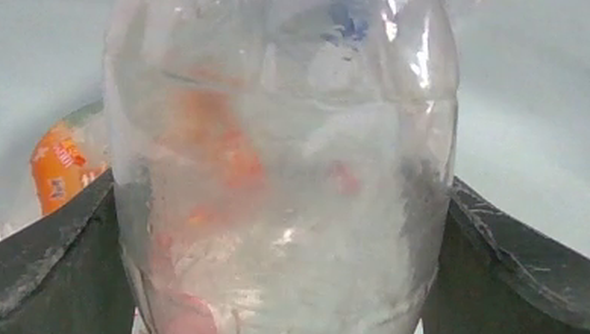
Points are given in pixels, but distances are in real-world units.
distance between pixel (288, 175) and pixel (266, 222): 0.008 meters
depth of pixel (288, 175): 0.090 meters
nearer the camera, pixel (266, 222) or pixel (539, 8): Pixel (266, 222)
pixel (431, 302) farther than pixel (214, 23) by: 0.044 meters
